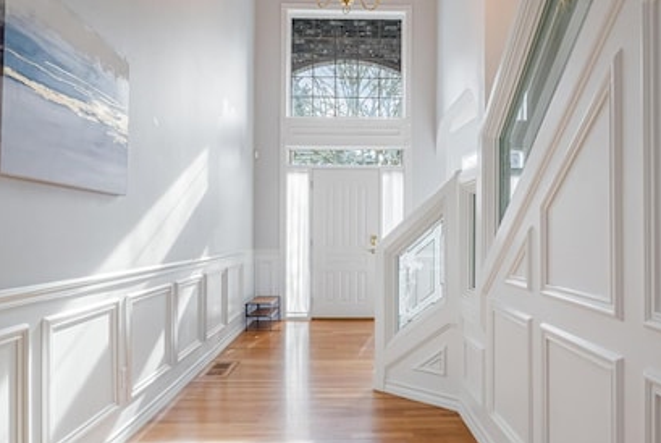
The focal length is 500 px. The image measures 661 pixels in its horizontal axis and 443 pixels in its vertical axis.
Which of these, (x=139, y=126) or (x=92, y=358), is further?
(x=139, y=126)

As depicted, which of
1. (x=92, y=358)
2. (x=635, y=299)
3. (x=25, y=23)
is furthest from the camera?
(x=92, y=358)

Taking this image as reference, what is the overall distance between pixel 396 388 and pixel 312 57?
505 cm

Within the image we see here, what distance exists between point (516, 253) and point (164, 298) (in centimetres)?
230

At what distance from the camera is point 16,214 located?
188cm

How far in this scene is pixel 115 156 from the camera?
8.46 ft

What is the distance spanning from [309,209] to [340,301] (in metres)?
1.32

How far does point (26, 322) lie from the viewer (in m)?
1.94

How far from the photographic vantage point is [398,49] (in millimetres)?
7065

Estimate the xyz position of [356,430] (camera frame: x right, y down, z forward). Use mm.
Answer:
(152, 1209, 2879)

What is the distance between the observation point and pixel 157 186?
328 centimetres

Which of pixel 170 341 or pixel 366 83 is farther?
pixel 366 83

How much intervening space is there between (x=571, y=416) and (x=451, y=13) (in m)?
4.74

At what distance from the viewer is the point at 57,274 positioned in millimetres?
2145

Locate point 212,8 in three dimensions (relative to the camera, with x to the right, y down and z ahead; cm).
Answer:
(-108, -195, 468)

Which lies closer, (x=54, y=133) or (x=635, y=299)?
(x=635, y=299)

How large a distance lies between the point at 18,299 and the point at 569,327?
1.95 m

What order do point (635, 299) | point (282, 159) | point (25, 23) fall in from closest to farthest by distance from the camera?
point (635, 299)
point (25, 23)
point (282, 159)

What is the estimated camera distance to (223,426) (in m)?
2.99

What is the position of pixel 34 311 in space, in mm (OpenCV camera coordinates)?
(-1149, 350, 1990)

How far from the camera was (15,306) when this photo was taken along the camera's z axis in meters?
1.86

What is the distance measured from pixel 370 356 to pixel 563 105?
3410mm

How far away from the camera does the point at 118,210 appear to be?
271 centimetres
